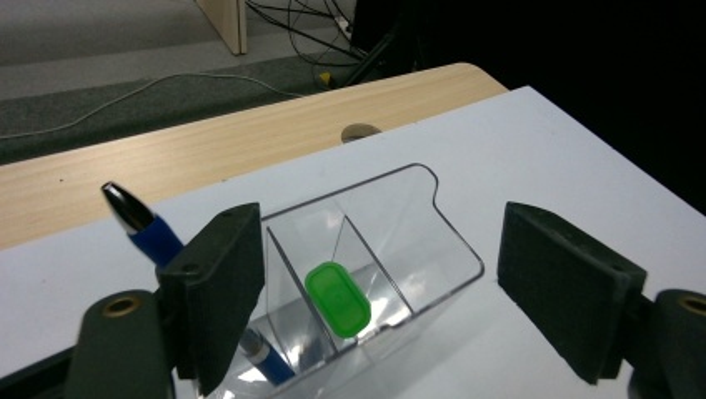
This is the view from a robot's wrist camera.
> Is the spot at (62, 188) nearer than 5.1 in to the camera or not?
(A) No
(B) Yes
(A)
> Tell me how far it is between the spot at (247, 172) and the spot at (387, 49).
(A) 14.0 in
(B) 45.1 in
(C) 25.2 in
(B)
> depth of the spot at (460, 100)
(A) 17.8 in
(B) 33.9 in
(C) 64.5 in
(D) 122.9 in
(A)
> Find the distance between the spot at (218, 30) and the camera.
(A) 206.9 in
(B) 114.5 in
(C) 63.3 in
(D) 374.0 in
(C)
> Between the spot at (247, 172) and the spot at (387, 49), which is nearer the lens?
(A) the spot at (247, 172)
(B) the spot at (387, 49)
(A)
